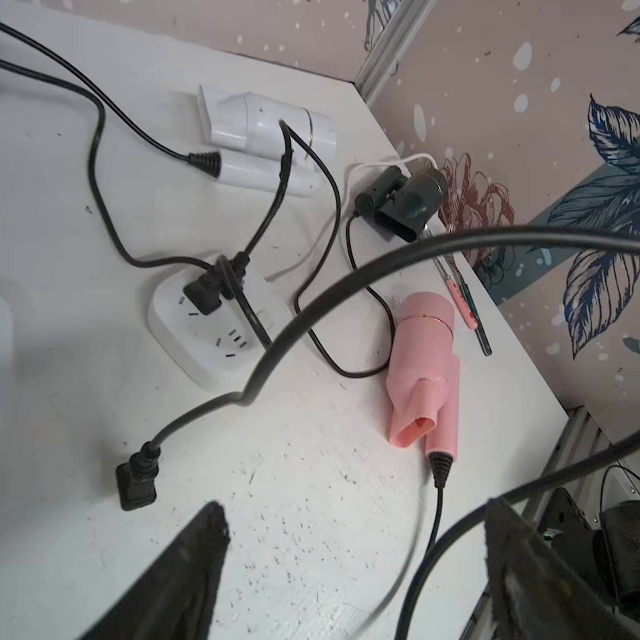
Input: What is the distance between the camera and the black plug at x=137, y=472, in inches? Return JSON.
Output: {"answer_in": 8.3}
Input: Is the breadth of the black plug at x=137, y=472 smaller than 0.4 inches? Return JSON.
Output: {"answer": false}
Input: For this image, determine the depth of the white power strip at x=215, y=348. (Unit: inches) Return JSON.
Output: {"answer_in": 11.0}
